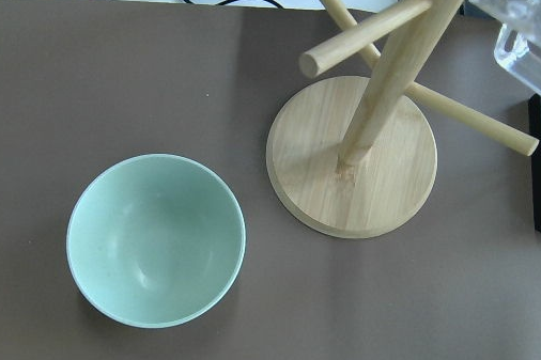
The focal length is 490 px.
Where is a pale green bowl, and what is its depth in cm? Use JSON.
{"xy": [155, 232], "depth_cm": 41.8}
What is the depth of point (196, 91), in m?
0.459
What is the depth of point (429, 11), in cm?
23.0
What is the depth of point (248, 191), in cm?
43.9
